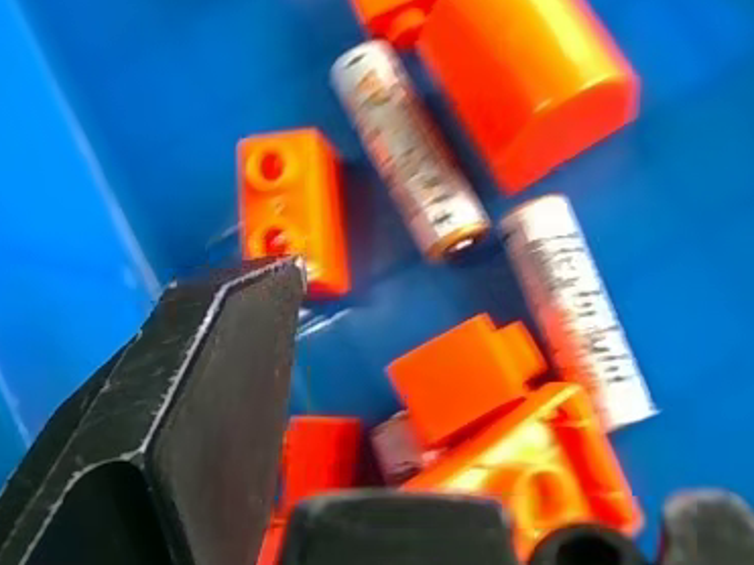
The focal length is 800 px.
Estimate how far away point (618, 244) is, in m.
0.167
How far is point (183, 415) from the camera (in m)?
0.064
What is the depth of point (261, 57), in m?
0.182
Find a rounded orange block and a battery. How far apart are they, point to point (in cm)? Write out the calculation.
Rounded orange block: at (539, 84), depth ≈ 14.2 cm
Battery: at (446, 218), depth ≈ 15.8 cm
Gap in the image plane ≈ 2.9 cm
Depth gap = 15.8 − 14.2 = 1.6 cm
Straight-line distance = √(gap in the image plane² + depth gap²) = √(2.9² + 1.6²) = 3.3 cm
